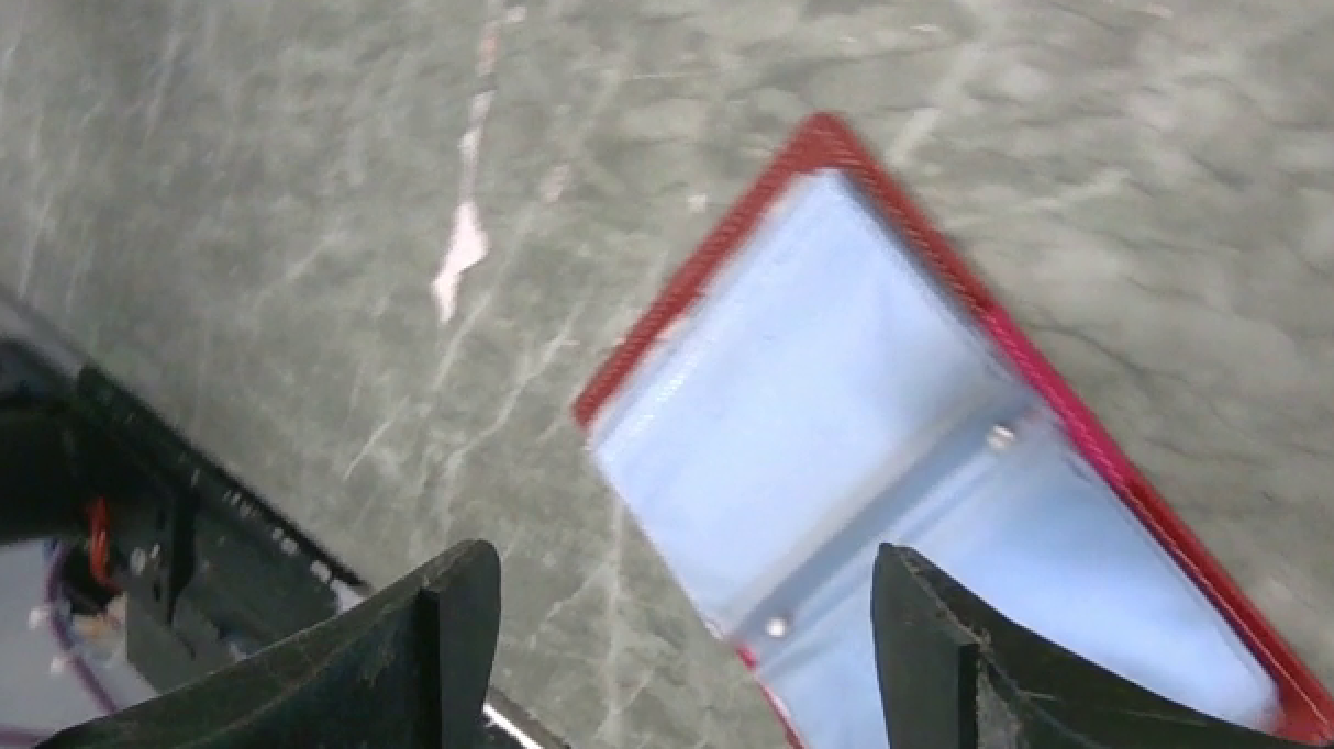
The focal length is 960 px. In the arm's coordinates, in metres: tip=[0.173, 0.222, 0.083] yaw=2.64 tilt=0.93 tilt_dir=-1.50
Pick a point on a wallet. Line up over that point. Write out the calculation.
Wallet: at (829, 411)
Going straight down, the gripper lands at: (881, 501)
Error right in the image ≈ -0.011 m
Error up in the image ≈ 0.019 m
Image right, in the arm's axes = (cos(yaw), sin(yaw)) = (cos(2.64), sin(2.64)) = (-0.877, 0.481)
Image up, in the arm's axes = (-sin(yaw), cos(yaw)) = (-0.481, -0.877)
Move = error right * image right + error up * image up = -0.011 * (-0.877, 0.481) + 0.019 * (-0.481, -0.877) = (0.001, -0.022) m
Goal = tip + move = (0.173, 0.222) + (0.001, -0.022) = (0.174, 0.200) m
Length of the move = sqrt(0.001^2 + (-0.022)^2) = 0.022 m
Lined up to begin with (within 0.02 m)? 0.022 >= 0.02, so no
